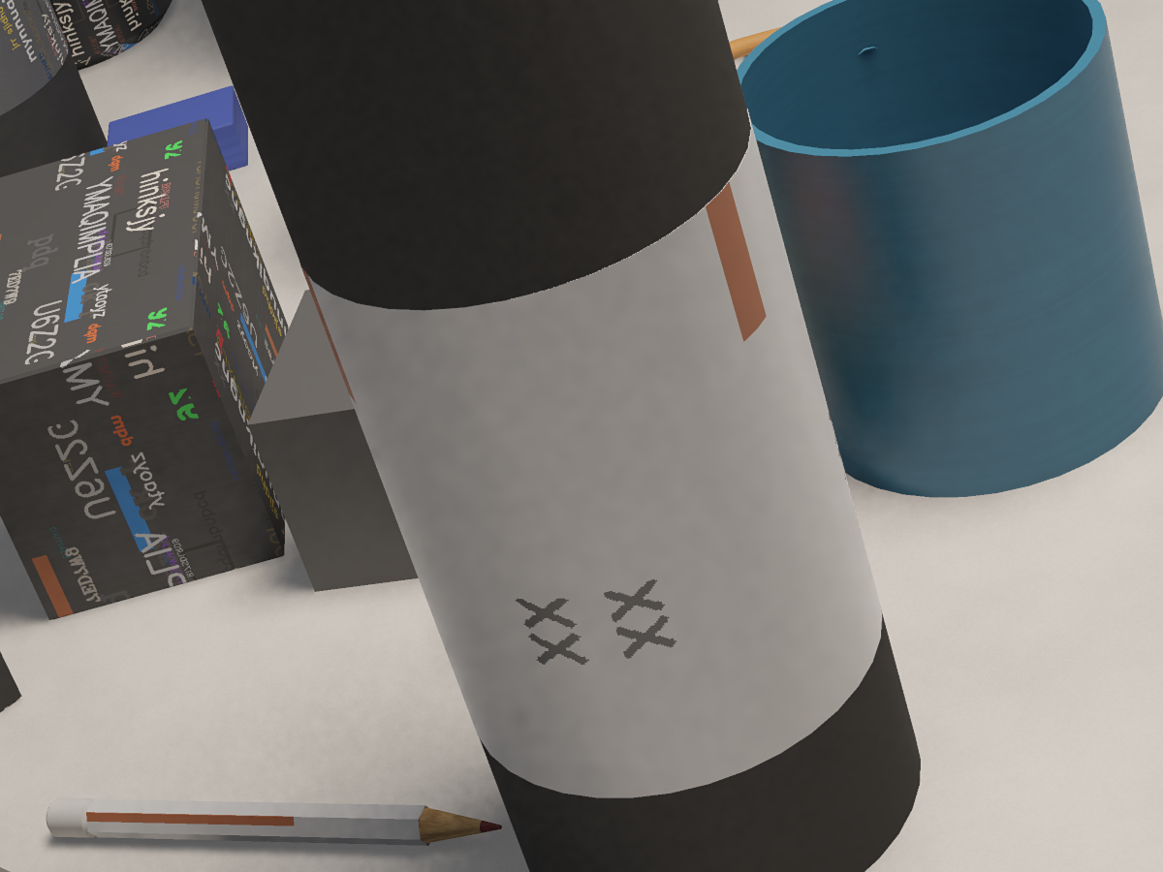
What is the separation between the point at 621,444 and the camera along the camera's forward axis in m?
0.504

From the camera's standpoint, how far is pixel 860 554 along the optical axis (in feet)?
1.836

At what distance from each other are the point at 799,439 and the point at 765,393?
0.64 inches

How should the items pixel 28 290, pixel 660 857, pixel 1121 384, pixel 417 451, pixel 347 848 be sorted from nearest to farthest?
pixel 417 451, pixel 660 857, pixel 347 848, pixel 1121 384, pixel 28 290

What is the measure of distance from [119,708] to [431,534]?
190 millimetres

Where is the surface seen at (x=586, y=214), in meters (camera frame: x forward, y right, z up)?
(0.480, 0.001, 0.038)

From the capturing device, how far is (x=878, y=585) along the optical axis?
0.650 m

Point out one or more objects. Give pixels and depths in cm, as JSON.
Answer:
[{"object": "mug", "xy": [961, 238], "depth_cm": 63.0}, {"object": "pencil", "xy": [259, 822], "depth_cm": 62.8}]

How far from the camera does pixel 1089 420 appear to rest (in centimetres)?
66.3

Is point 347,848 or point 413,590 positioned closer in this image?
point 347,848

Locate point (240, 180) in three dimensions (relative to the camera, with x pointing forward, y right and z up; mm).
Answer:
(926, -112, 84)

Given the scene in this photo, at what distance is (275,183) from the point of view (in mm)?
501

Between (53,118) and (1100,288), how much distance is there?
1.375ft

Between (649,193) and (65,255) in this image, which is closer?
(649,193)

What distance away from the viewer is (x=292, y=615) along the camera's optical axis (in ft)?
2.315

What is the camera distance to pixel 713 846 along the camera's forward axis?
554 millimetres

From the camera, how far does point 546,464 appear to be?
50.5 cm

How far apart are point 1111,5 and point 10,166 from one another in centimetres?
36.1
